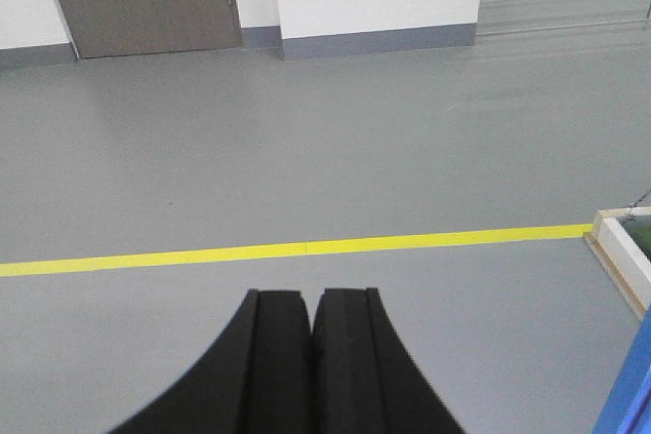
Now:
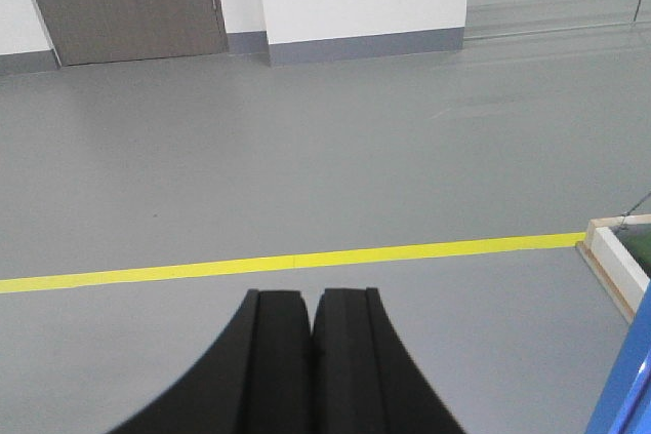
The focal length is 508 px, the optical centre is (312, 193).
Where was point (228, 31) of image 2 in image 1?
[242, 25]
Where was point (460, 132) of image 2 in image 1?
[471, 126]
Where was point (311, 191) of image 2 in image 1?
[322, 181]
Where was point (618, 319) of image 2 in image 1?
[626, 312]
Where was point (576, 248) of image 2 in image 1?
[583, 239]
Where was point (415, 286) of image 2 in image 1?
[423, 274]
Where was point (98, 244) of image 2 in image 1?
[115, 230]
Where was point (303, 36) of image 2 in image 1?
[317, 31]
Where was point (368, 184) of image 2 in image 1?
[378, 175]
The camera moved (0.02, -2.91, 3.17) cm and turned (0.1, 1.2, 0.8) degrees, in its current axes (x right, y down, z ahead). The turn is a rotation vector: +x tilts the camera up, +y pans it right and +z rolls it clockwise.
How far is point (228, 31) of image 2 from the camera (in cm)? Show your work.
Match in image 1: (242, 25)
Lens distortion: small
Without the rotation = (242, 25) rotated by (-0.1, -1.2, -0.8) degrees = (229, 27)
Disparity in y = 27 - 31 = -4 px, too small to triangulate
Depth ≈ 281.6 cm
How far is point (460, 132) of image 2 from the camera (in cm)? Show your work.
Match in image 1: (471, 126)
Lens distortion: small
Without the rotation = (471, 126) rotated by (-0.1, -1.2, -0.8) degrees = (458, 125)
Disparity in y = 125 - 132 = -7 px, too small to triangulate
Depth ≈ 192.6 cm
